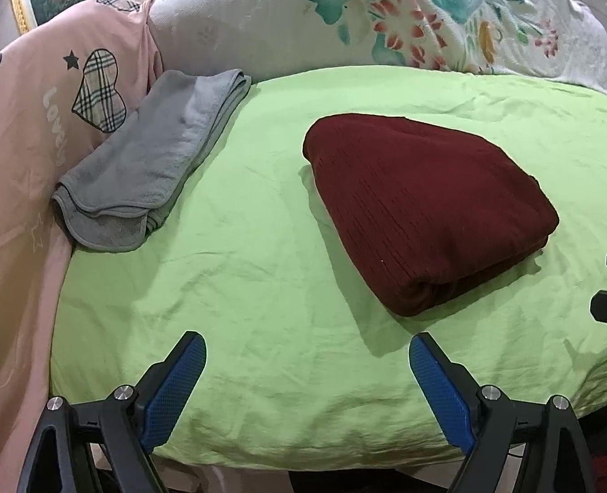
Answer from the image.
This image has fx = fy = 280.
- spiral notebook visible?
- No.
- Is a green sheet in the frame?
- Yes.
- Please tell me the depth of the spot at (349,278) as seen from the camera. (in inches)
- About 10.2 inches.
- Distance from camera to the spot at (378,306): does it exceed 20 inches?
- No.
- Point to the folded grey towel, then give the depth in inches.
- (150,158), 16.5 inches
